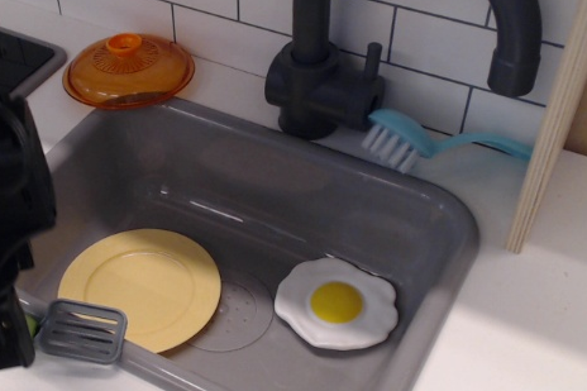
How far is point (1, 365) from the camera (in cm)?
33.2
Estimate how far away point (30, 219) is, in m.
0.298
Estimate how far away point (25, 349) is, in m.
0.317
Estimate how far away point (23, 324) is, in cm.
30.9
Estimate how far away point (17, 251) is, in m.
0.366
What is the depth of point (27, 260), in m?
0.372
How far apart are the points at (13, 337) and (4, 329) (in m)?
0.006
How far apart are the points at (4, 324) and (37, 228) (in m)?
0.039
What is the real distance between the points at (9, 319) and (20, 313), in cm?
1.2
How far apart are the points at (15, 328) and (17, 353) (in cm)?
3.0
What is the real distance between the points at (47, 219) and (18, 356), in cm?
6.8
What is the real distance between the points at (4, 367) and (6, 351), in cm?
1.2
